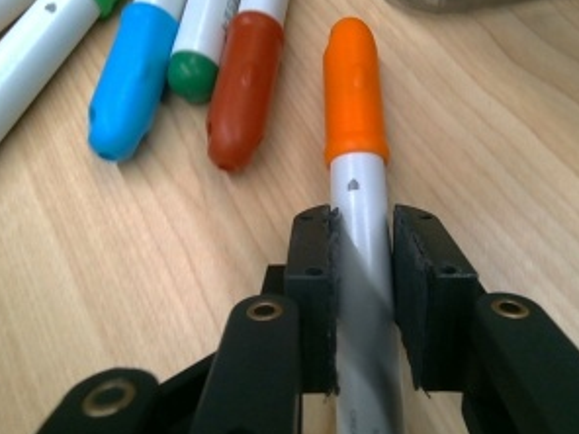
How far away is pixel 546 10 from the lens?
0.136 m

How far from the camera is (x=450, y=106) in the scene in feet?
0.415

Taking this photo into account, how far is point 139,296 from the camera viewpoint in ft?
0.376

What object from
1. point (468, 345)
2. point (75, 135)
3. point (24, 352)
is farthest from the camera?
point (75, 135)

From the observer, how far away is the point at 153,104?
0.124 metres

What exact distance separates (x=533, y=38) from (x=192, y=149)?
116 mm

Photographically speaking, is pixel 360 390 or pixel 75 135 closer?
pixel 360 390

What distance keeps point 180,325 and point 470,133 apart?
0.098 m

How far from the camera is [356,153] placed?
95 millimetres

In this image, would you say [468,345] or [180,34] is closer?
[468,345]

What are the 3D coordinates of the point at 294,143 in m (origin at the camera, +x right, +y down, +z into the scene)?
(0.002, -0.022, 0.126)

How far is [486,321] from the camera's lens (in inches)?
2.54

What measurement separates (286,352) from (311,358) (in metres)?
0.016

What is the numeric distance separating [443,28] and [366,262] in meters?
0.095

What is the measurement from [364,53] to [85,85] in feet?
0.296

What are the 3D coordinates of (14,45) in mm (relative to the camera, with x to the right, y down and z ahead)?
(-79, -50, 129)

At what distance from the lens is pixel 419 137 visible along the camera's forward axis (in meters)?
0.124

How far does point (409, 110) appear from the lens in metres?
0.127

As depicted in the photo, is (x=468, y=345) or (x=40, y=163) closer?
(x=468, y=345)

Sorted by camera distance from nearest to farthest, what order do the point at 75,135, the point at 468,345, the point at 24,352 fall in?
the point at 468,345 → the point at 24,352 → the point at 75,135

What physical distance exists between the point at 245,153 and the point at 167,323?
0.159 ft

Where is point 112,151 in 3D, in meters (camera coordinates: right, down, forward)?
(-0.047, -0.018, 0.118)

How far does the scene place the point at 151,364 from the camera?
108mm
